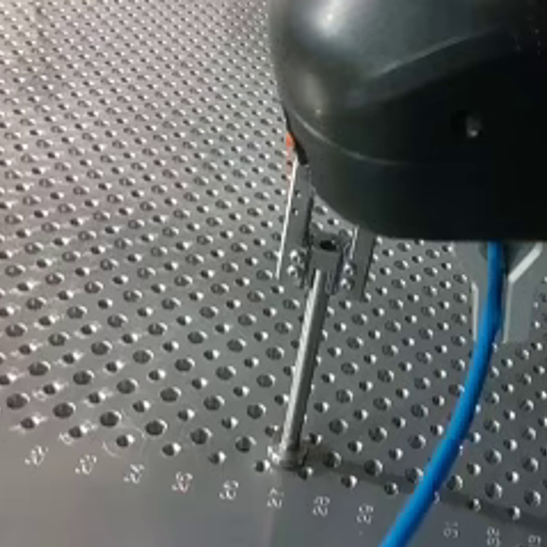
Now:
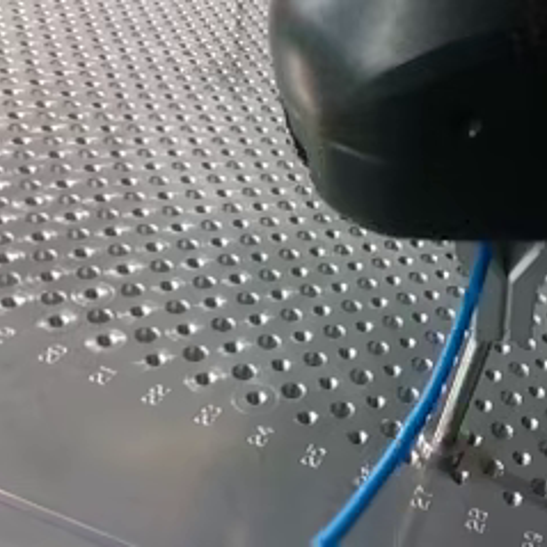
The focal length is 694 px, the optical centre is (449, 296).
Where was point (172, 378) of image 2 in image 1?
[48, 437]
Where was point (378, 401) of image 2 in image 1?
[231, 422]
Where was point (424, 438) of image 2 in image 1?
[272, 447]
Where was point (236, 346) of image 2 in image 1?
[99, 396]
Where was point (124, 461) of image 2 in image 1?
[23, 519]
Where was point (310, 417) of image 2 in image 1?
[174, 448]
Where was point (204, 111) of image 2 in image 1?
[23, 149]
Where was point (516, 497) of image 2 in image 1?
[352, 480]
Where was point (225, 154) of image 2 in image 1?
[53, 196]
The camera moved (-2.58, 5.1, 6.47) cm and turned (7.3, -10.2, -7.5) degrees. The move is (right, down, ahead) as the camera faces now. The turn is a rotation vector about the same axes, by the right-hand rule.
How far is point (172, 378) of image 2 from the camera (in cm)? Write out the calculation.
Match in image 1: (48, 437)
Lens distortion: small
Corrected for the turn = (48, 437) rotated by (-7.3, 10.2, 7.5) degrees = (171, 472)
Disparity in y = 472 − 378 = 94 px
Pixels from centre = 472 − 296 = 176 px
Depth = (focal length × move down − pixels from centre × move ahead) / disparity = (694 × 5.1 − 176 × 6.47) / 94 = (3539.4 − 1138.72) / 94 = 2400.68 / 94 = 25.5 cm
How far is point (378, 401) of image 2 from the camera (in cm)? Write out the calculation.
Match in image 1: (231, 422)
Lens distortion: small
Corrected for the turn = (231, 422) rotated by (-7.3, 10.2, 7.5) degrees = (337, 487)
Disparity in y = 487 − 401 = 86 px
Pixels from centre = 487 − 296 = 191 px
Depth = (focal length × move down − pixels from centre × move ahead) / disparity = (694 × 5.1 − 191 × 6.47) / 86 = (3539.4 − 1235.77) / 86 = 2303.63 / 86 = 26.8 cm
